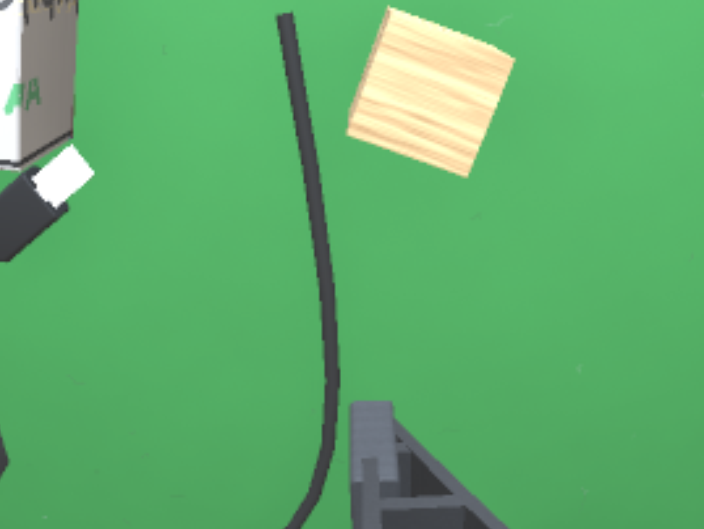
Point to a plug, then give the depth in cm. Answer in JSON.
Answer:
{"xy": [27, 205], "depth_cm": 21.2}

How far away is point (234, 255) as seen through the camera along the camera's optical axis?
0.23 metres

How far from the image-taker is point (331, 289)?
0.23 meters

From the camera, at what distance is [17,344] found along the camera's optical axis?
24.4cm

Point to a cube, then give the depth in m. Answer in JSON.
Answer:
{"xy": [427, 92], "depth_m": 0.178}

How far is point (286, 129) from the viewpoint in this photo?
0.703ft

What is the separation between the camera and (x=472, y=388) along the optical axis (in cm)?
24.7

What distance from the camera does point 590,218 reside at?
22.3 cm

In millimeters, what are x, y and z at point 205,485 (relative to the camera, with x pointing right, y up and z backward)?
(-54, -82, -265)

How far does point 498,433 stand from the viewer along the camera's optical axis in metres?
0.25

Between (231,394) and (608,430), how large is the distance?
13.4 cm

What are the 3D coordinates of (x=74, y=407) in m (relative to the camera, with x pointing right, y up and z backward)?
(-0.100, -0.052, -0.253)

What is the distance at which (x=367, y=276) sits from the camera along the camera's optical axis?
0.23 metres
